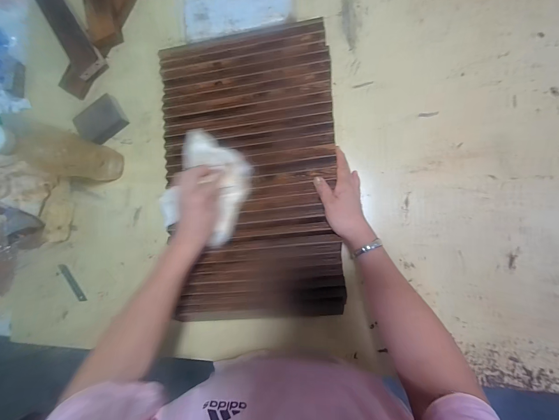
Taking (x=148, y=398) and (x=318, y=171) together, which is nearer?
(x=148, y=398)

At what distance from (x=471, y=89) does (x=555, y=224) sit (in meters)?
0.268

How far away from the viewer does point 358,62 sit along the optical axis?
0.484 meters

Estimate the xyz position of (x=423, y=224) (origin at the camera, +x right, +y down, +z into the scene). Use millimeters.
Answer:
(259, 26, 455)

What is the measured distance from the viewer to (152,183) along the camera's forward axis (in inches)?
21.51

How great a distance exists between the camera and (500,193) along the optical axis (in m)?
0.438

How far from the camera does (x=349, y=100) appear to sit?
1.575ft

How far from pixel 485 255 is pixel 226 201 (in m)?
0.452

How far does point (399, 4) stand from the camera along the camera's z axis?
1.563 ft

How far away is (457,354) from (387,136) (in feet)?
1.144

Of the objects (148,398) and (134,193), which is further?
(134,193)

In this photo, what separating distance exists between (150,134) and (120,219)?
0.642ft

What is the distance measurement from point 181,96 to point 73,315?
1.710 ft

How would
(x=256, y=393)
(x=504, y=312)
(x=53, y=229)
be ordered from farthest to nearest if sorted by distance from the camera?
(x=53, y=229) > (x=504, y=312) > (x=256, y=393)

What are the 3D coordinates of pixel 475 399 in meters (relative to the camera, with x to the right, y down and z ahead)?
(0.203, 0.195, 0.262)

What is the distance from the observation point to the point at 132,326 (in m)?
0.329

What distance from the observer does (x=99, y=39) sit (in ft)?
1.754

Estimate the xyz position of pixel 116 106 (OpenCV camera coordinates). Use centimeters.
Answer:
(-35.1, -22.3, 54.9)

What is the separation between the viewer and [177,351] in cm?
49.9

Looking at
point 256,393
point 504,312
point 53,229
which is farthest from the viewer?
point 53,229

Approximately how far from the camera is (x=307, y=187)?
43.8 centimetres

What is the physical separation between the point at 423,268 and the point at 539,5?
1.654 ft

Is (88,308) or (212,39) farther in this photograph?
(88,308)
